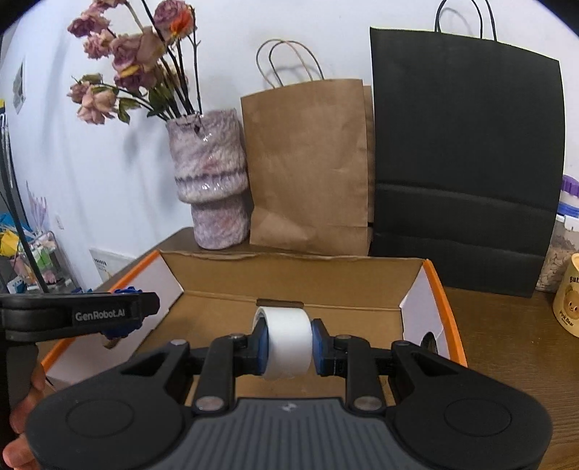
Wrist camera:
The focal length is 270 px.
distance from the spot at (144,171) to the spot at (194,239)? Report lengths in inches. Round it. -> The distance separating the spot at (144,171) and the spot at (194,239) is roughly 12 inches.
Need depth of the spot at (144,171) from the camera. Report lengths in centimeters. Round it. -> Looking through the camera, the spot at (144,171) is about 63 centimeters away.
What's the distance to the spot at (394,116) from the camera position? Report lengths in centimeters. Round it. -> In this image, the depth of the spot at (394,116) is roughly 26 centimeters.
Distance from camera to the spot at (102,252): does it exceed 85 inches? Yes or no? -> no
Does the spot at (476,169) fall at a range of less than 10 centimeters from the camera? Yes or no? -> no
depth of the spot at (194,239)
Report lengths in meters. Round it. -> From the lens, the spot at (194,239) is about 0.54 meters away.
